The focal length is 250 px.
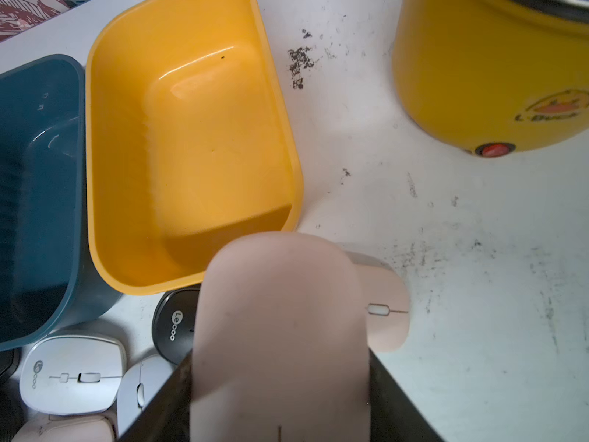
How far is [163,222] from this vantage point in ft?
0.78

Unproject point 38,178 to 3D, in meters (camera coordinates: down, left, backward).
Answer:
(-0.046, 0.303, -0.273)

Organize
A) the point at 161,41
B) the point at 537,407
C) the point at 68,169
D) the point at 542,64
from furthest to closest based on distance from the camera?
the point at 68,169, the point at 161,41, the point at 537,407, the point at 542,64

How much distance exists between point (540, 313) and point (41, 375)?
38.9cm

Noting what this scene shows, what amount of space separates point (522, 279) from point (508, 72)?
136 mm

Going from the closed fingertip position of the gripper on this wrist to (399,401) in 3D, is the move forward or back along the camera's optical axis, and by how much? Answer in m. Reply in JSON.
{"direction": "back", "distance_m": 0.026}

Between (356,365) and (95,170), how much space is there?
0.738 ft

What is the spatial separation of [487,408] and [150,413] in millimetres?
216

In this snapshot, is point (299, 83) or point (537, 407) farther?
point (299, 83)

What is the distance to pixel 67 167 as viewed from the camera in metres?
0.27

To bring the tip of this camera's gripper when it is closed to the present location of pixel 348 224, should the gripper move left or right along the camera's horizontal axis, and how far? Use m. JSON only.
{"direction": "right", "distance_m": 0.050}

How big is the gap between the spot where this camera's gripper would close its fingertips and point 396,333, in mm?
115

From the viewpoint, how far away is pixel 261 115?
24.7 cm

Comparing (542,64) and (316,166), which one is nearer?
(542,64)

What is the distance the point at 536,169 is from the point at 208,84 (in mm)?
306

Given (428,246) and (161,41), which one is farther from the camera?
(161,41)

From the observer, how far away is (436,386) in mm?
184

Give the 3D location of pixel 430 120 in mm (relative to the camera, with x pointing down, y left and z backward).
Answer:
(-73, -104, -198)

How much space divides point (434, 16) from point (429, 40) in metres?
0.01

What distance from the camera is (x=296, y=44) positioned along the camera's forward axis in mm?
262

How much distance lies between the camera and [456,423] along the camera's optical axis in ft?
0.58

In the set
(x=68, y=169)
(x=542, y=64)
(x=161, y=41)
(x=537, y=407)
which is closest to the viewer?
(x=542, y=64)

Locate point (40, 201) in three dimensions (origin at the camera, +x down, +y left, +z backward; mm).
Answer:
(-21, 292, -266)

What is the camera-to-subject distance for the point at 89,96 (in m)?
0.20

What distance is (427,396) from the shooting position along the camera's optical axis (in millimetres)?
183

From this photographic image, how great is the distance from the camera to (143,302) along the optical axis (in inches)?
8.96

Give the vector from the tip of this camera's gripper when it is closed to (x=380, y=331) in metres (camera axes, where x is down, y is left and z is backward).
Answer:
(0.022, -0.064, -0.081)
